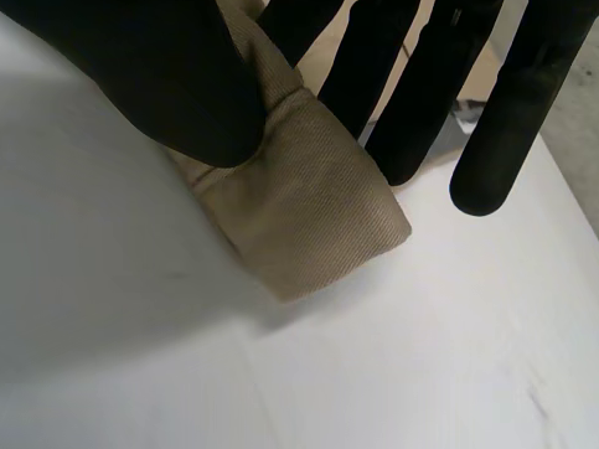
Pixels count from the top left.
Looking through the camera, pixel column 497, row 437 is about 19.9 cm away.
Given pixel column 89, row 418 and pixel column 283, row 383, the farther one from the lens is pixel column 283, row 383.
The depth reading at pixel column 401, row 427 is 16.1 cm.
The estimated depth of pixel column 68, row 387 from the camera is 10.1 cm.
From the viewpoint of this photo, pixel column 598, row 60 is 51.9 cm away.
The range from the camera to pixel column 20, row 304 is 10.2 cm.
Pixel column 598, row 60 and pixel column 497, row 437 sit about 49.1 cm from each other.
